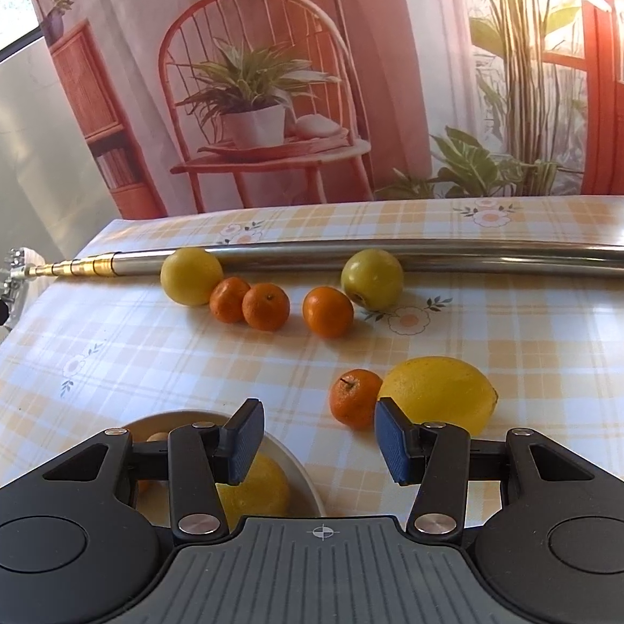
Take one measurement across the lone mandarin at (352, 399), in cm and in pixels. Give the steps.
True size ≈ 3.5 cm
Edges: (346, 425), (360, 369)
Size in pixels = √((360 - 346)² + (425 - 369)²) = 58 px
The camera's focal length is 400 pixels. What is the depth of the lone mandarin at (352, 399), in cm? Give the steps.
Depth = focal length × true size / size in pixels = 400 × 3.5 / 58 = 24.1 cm
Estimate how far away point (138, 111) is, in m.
0.761
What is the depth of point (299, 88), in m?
0.644
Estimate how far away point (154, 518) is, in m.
0.194
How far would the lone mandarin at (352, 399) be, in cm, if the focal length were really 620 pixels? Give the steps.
Depth = focal length × true size / size in pixels = 620 × 3.5 / 58 = 37.4 cm
